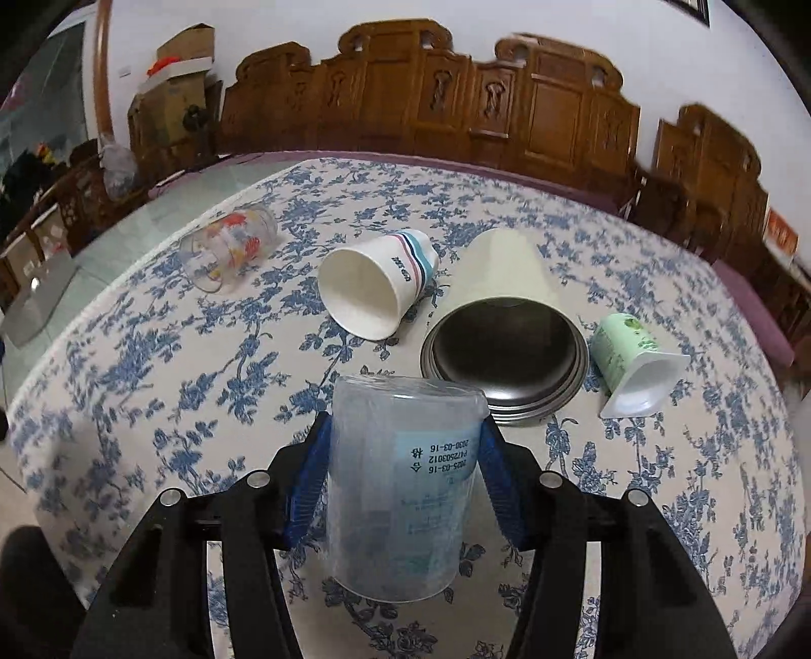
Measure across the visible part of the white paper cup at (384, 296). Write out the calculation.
True size ≈ 6.6 cm
Opposite edges: (368, 240), (395, 331)
Size in pixels = sqrt((395 - 368)^2 + (331 - 240)^2) = 95 px
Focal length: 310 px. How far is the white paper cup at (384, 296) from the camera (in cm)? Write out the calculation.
Depth = focal length * true size / size in pixels = 310 * 6.6 / 95 = 21.5 cm
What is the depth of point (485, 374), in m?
0.191
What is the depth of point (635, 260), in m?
0.369
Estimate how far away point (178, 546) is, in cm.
4.5
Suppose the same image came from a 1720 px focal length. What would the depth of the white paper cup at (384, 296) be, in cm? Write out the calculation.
Depth = focal length * true size / size in pixels = 1720 * 6.6 / 95 = 119.5 cm
